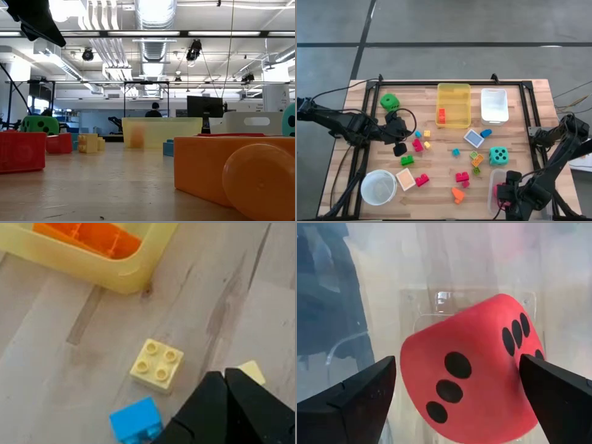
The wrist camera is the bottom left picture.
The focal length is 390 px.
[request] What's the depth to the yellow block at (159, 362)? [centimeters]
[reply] The camera is 29.5 centimeters from the yellow block at (159, 362).
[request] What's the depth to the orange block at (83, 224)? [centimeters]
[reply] The camera is 31.6 centimeters from the orange block at (83, 224).
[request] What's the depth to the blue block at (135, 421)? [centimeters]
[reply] The camera is 26.4 centimeters from the blue block at (135, 421).
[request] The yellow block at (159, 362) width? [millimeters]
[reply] I'd say 31 millimeters.
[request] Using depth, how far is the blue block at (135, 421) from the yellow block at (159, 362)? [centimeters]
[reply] roughly 5.0 centimeters
